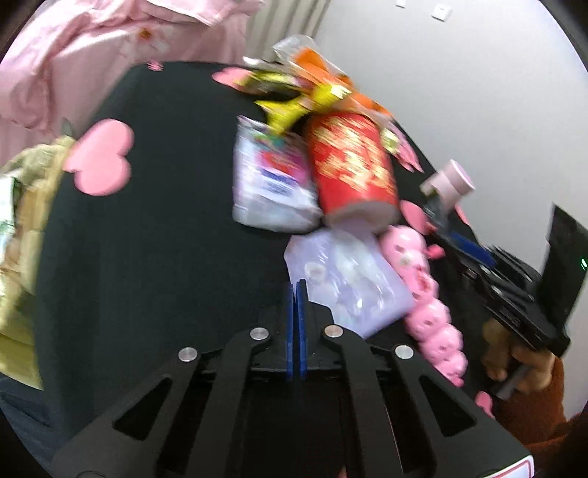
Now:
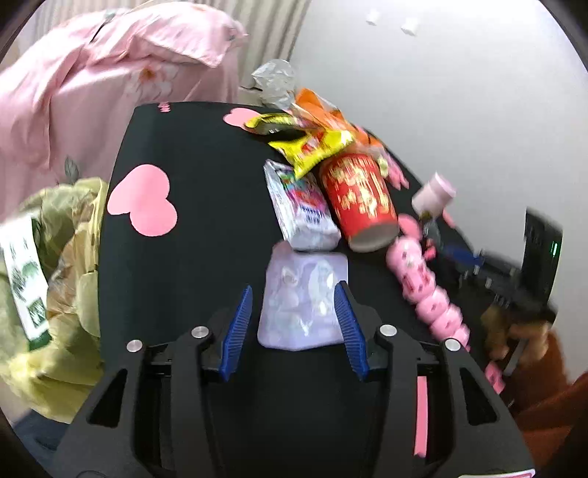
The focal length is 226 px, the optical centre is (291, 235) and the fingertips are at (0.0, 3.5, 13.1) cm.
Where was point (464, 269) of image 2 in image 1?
[471, 264]
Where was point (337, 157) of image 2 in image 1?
[325, 115]
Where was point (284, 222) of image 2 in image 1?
[239, 190]
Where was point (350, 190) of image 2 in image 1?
[333, 154]
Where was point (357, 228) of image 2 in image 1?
[339, 204]
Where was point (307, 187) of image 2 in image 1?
[286, 150]
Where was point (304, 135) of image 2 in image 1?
[298, 95]
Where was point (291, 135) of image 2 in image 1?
[286, 96]
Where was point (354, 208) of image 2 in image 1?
[337, 177]
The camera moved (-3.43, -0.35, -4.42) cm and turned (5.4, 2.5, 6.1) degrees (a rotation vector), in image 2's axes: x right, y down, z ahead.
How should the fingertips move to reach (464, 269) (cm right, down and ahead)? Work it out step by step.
In image 1: (471, 264)
Lens distortion: too large to triangulate
Depth by eye ~ 19.4 cm
Right of the camera ~ 19.2 cm
Down from the camera ~ 3.8 cm
Offset = (right, down, depth) - fingertips = (19.2, 3.8, 19.4) - (0.0, 3.5, 13.1) = (19.2, 0.3, 6.3) cm
Is that point where the fingertips would close? no
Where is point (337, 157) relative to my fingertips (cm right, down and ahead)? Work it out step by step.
In image 1: (325, 115)
Lens distortion: noticeable, but triangulation still works here
With the camera's turn undone = (325, 115) rotated by (-5.4, -2.5, -6.1) degrees = (303, 139)
Disparity in x = 303 - 337 = -34 px
Pixels from centre = 303 - 291 = 12 px
Depth = (focal length * move right - pixels from centre * move ahead) / disparity = (226 * (-3.43) - 12 * (-4.42)) / (-34) = (-775.18 - (-53.04)) / (-34) = -722.14 / (-34) = 21.2 cm
Right of the camera ~ 4.6 cm
Down from the camera ~ -7.7 cm
Offset = (right, down, depth) - fingertips = (4.6, -7.7, 21.2) - (0.0, 3.5, 13.1) = (4.6, -11.2, 8.1) cm
Is that point where the fingertips would close? no
